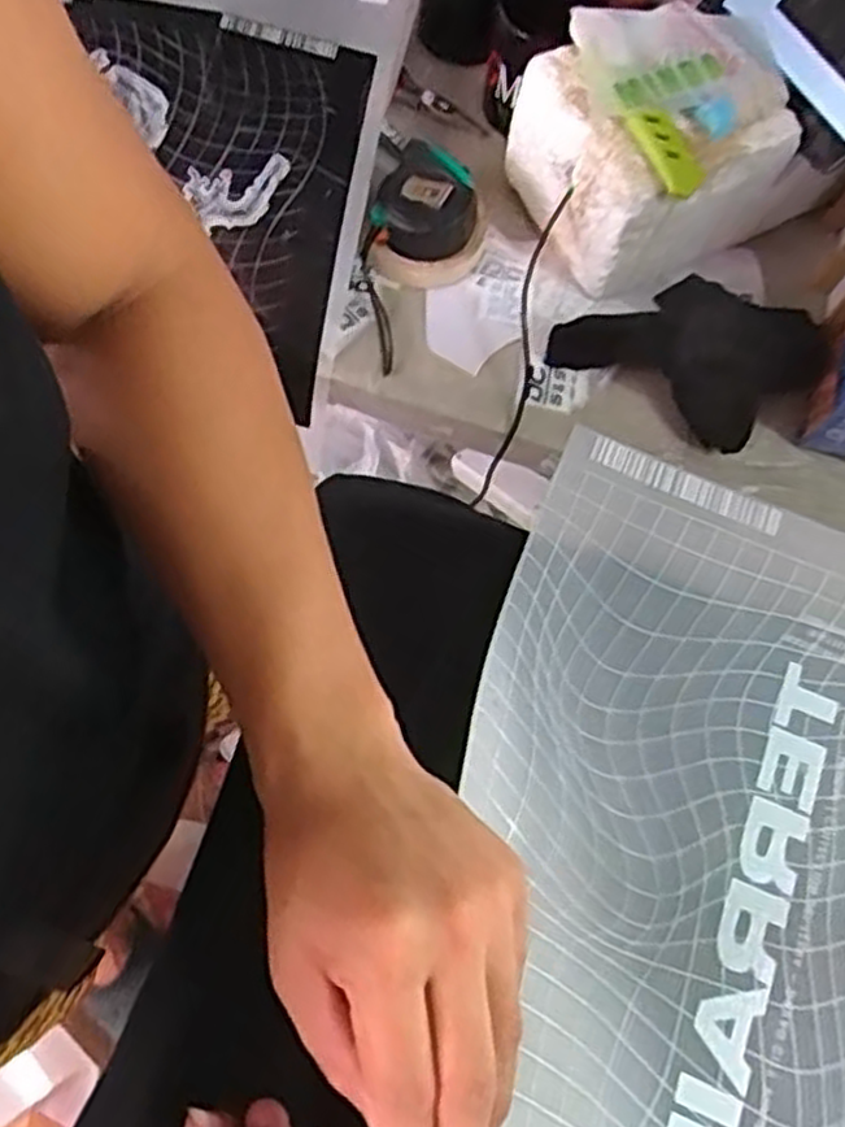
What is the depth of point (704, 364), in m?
0.611
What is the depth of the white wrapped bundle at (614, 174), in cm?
64.8
